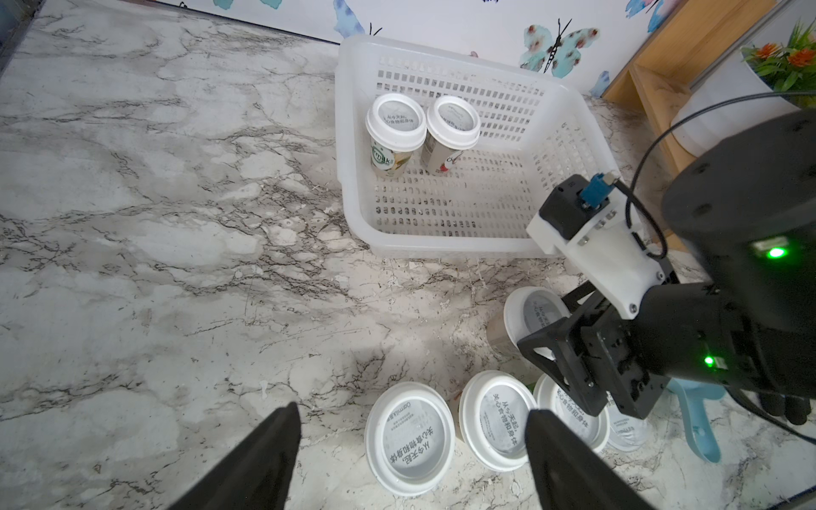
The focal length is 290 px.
Am I to the right of the yogurt jar seen at [395, 117], meaning I should slide left? Return JSON.
=> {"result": true}
Is the white basket seen at [463, 213] leftwards compared to the claw? Return JSON.
=> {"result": false}
what depth is the yogurt jar seen at [395, 117] at
I need it in millimetres. Return JSON.
=> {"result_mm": 338}
Find the depth of the white basket seen at [463, 213]. I need it in millimetres. Return JSON.
=> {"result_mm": 405}
In the camera on the hand, the yogurt jar seen at [395, 117] is how much up or down from the gripper center line? I need it in millimetres. Return JSON. Count down as positive.
=> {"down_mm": -76}
